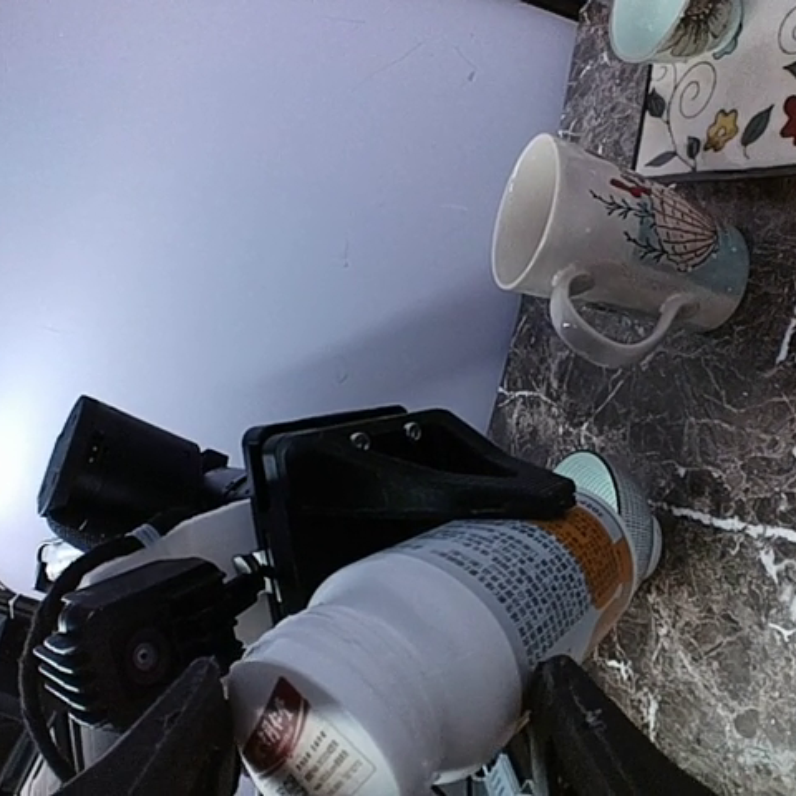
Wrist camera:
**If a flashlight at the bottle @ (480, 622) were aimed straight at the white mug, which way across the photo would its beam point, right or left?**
right

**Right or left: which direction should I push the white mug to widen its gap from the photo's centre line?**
right

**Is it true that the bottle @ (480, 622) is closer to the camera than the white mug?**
yes

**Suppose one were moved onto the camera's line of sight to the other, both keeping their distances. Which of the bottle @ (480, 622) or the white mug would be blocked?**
the white mug

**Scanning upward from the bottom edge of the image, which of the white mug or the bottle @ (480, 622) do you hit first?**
the bottle

